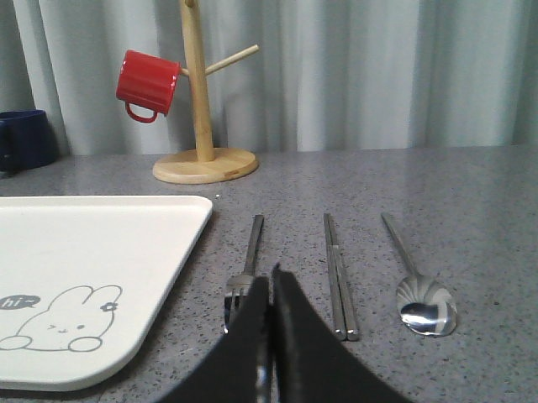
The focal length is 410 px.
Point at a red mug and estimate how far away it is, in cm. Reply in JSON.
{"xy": [148, 77], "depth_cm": 52.2}
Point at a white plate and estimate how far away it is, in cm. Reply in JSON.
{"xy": [92, 264], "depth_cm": 35.1}
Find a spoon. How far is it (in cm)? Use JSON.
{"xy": [424, 302], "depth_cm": 27.8}
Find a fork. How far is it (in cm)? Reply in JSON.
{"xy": [238, 285], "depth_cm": 30.0}
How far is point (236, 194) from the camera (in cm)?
49.7
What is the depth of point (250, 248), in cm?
36.3
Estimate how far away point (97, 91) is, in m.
0.678
